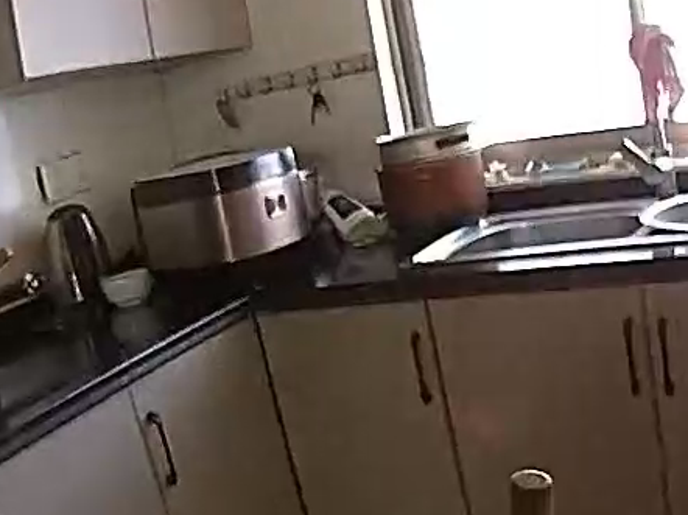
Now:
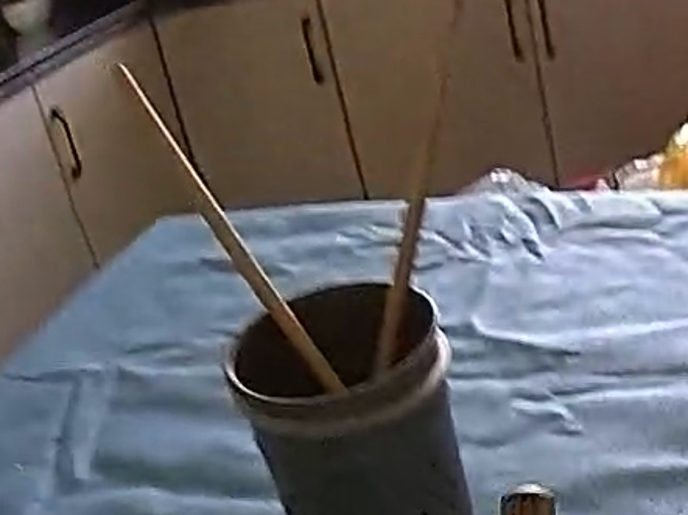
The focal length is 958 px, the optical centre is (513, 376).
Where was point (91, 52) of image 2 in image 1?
[191, 351]
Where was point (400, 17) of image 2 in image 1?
[515, 343]
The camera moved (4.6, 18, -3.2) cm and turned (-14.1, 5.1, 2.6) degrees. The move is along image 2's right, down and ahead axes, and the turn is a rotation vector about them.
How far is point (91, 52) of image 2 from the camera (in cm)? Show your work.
Match in image 1: (191, 351)
Lens distortion: too large to triangulate
Depth by eye ≈ 148.2 cm
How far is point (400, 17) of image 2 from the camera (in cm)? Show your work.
Match in image 1: (515, 343)
Lens distortion: too large to triangulate
Depth by eye ≈ 154.6 cm
